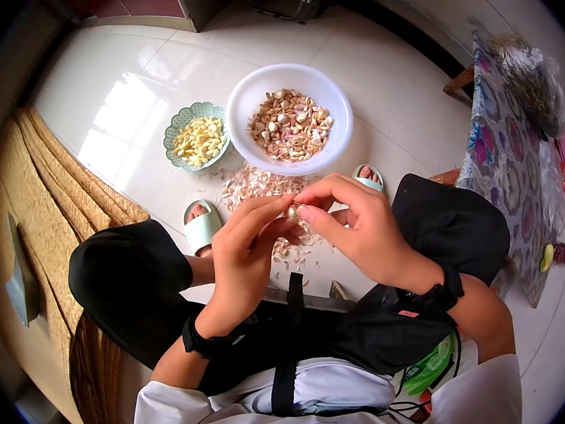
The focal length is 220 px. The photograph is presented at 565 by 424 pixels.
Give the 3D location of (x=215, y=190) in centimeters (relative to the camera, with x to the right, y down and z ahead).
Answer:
(-19.6, -6.4, 61.3)

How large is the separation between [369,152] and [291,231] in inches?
21.08

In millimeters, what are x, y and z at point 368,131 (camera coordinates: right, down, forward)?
(274, -260, 624)

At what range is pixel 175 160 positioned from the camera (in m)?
0.571

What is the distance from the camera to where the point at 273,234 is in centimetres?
19.4

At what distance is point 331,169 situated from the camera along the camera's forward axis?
2.031 feet

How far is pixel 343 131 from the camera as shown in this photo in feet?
1.807

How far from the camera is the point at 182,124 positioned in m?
0.580

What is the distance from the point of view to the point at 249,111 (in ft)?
1.938

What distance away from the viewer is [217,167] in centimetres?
60.8

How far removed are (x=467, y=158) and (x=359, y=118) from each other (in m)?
0.425

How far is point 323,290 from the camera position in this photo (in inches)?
24.74

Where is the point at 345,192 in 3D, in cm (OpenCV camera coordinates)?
(4.8, -1.5, 16.2)

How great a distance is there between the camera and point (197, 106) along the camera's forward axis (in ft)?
1.854

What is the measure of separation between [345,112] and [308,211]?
1.580 feet

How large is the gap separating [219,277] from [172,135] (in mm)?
561
